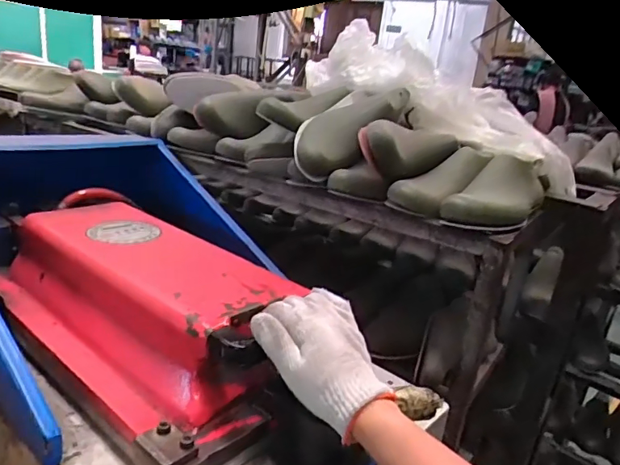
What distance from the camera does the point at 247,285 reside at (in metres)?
0.569

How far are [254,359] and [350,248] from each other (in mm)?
696

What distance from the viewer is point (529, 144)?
834mm

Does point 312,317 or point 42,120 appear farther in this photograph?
point 42,120

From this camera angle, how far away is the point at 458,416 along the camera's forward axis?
2.398 ft

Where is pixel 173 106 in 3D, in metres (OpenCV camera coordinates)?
(-0.280, -0.257, 1.016)

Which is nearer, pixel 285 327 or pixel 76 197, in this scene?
pixel 285 327

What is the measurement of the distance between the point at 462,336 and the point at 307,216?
0.620m

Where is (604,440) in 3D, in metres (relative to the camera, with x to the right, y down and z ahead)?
(0.805, 0.568, 1.356)

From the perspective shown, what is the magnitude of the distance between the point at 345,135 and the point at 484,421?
0.697 meters

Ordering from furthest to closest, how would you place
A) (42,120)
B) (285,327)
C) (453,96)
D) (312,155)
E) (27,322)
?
1. (42,120)
2. (453,96)
3. (312,155)
4. (27,322)
5. (285,327)

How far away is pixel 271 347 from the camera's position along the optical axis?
1.491 ft

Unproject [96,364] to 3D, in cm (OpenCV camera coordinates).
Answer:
(-23.5, 14.5, 54.5)

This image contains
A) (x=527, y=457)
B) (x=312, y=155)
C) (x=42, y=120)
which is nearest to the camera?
(x=312, y=155)

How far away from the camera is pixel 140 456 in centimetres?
43.7

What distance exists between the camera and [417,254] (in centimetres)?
108.0

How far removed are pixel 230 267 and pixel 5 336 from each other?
24.6 centimetres

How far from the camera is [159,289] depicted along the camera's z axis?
0.537 m

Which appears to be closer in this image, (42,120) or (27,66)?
(42,120)

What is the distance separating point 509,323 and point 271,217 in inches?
24.27

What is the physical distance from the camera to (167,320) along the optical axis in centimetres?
50.4

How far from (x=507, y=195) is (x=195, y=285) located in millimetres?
453

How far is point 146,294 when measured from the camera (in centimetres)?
53.0
